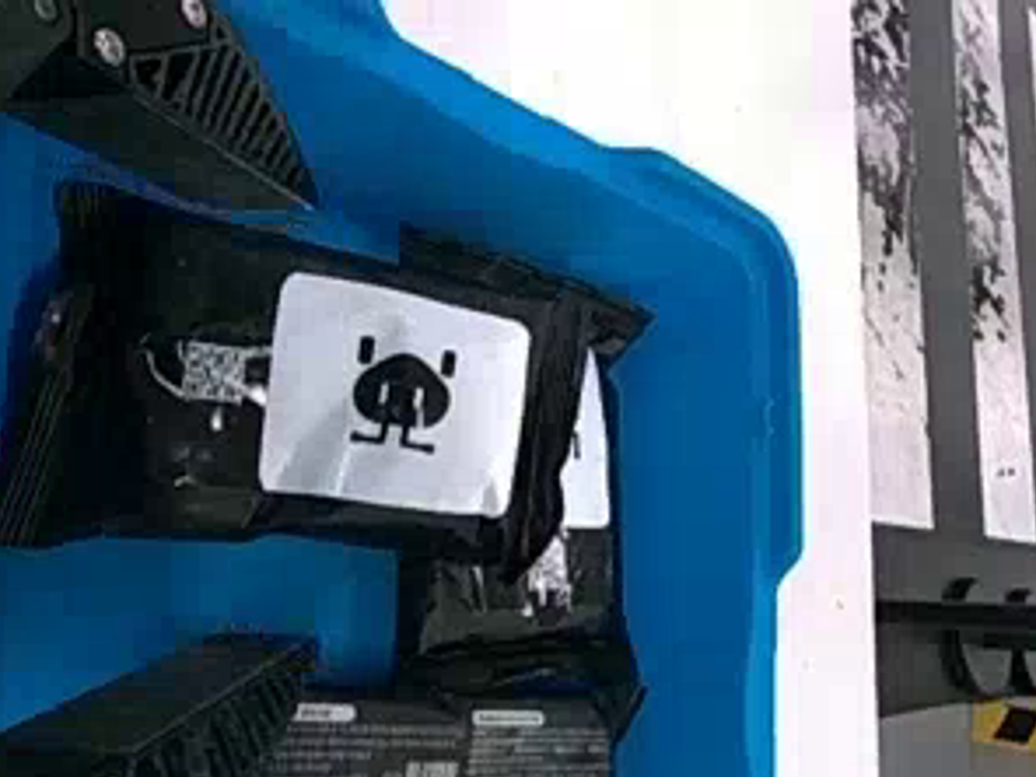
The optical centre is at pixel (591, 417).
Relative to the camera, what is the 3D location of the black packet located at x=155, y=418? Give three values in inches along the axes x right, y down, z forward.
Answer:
(-3.8, 0.0, 6.7)
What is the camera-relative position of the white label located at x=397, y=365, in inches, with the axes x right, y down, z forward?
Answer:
(-2.0, -0.5, 7.6)
